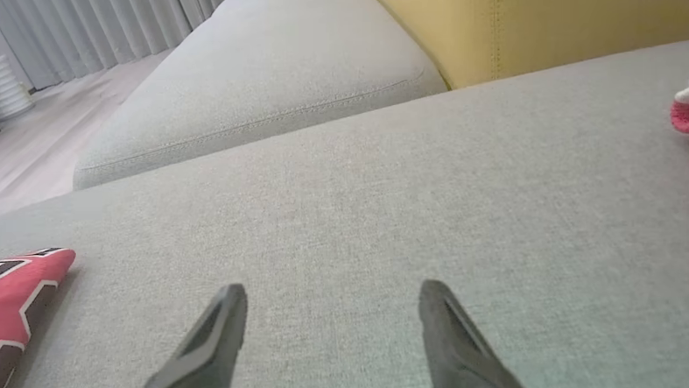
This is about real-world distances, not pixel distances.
d(point x=641, y=76, point x=497, y=320)	261 mm
point x=56, y=370 distance from viewpoint	190 mm
more distant of point x=667, y=325 / point x=641, y=76	point x=641, y=76
depth reading for point x=497, y=320	163 mm
farther one between point x=17, y=59 and point x=42, y=172	point x=17, y=59
